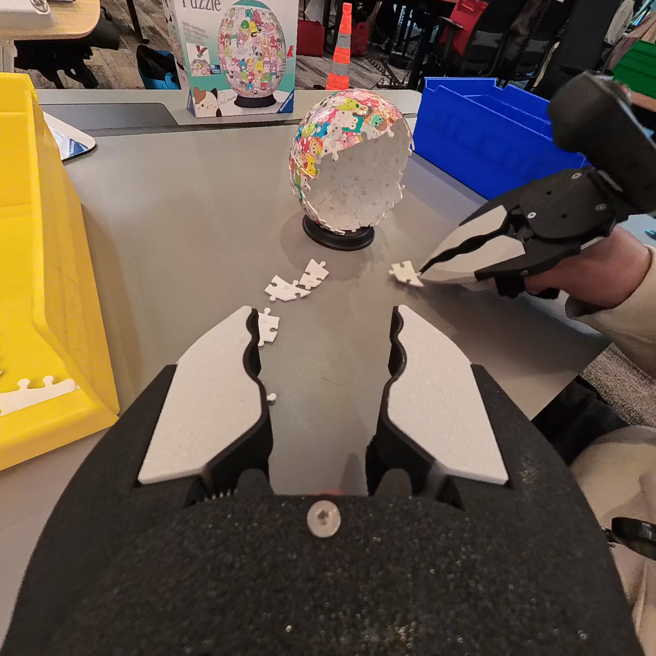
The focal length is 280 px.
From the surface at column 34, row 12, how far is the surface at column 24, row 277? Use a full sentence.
The estimated distance from the surface at column 24, row 277 to the surface at column 34, row 12 is 9.5 inches.
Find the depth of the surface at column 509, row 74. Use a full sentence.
The distance between the lens and the surface at column 509, row 74 is 100.4 inches.
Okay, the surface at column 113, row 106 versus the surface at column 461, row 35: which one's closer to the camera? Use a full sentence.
Checking the surface at column 113, row 106 against the surface at column 461, row 35, the one with less depth is the surface at column 113, row 106.
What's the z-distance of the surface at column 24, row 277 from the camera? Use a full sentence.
Measured from the camera, the surface at column 24, row 277 is 9.0 inches away.
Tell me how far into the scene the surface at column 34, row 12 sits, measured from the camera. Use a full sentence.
Relative to the camera, the surface at column 34, row 12 sits at a depth of 9.7 inches.
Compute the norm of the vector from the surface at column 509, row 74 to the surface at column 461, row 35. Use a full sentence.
The surface at column 461, row 35 lies at a distance from the surface at column 509, row 74 of about 27.8 inches.
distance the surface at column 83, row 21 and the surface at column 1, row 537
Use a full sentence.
The actual distance between the surface at column 83, row 21 and the surface at column 1, row 537 is close to 18.1 inches.
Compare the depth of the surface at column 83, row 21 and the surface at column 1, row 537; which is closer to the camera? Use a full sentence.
For the surface at column 83, row 21 versus the surface at column 1, row 537, closer to the camera is the surface at column 1, row 537.
